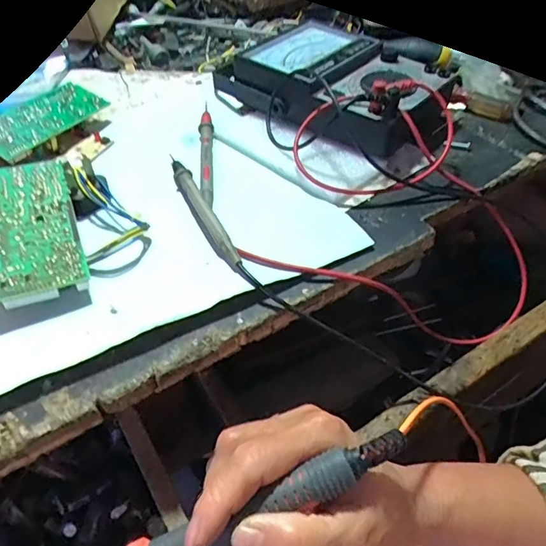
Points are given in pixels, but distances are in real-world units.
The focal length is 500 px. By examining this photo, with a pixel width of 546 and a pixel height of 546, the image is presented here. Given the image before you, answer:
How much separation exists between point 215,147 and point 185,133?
2.8 cm

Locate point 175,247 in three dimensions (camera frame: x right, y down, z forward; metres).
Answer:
(-0.067, -0.018, 0.345)

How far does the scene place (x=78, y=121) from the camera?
416mm

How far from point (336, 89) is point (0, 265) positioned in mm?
273

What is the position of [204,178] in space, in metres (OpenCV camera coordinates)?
(-0.052, -0.072, 0.382)

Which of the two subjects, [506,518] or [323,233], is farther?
[323,233]

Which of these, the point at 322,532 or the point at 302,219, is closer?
the point at 322,532

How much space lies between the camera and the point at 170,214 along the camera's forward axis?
0.368 m

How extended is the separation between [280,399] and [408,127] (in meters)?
0.263

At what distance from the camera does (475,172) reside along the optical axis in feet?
1.410

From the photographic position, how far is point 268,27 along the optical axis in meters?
0.525

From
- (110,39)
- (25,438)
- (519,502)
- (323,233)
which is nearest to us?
(25,438)

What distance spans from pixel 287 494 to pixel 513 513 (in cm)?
14.4

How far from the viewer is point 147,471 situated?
12.89 inches

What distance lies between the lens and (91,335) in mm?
288

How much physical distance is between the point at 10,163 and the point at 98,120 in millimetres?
100

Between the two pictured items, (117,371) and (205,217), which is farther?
(205,217)

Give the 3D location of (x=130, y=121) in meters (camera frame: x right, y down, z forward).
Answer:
(-0.126, -0.134, 0.444)

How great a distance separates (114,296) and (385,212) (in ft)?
0.642

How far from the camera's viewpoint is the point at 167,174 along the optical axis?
0.391 metres

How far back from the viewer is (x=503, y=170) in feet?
1.420

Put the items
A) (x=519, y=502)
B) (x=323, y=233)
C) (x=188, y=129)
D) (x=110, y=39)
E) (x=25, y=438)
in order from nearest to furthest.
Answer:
(x=25, y=438) → (x=519, y=502) → (x=323, y=233) → (x=188, y=129) → (x=110, y=39)

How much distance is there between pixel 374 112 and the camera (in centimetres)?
36.6
